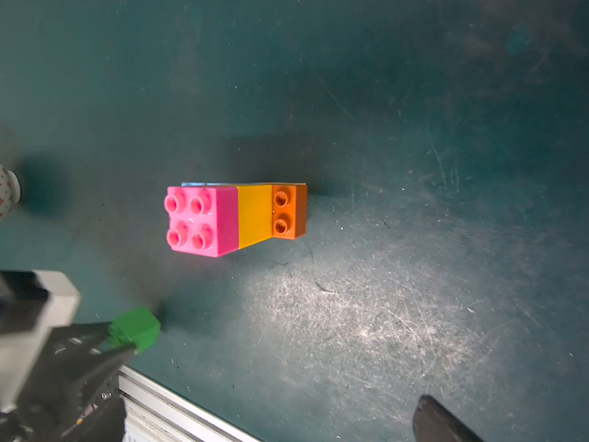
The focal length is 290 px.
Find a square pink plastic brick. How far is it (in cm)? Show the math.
Position in the image: (201, 208)
Opposite edges: (169, 222), (237, 221)
Span in the image = √((237 − 169)² + (222 − 221)²) = 68 px
True span ≈ 3.6 cm
Depth = focal length × true span ÷ span in the image = 290 × 3.6 ÷ 68 = 15.4 cm
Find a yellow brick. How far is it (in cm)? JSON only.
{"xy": [253, 194], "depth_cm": 17.1}
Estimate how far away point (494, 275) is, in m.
0.189
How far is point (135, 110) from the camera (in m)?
0.317
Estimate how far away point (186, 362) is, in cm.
34.5
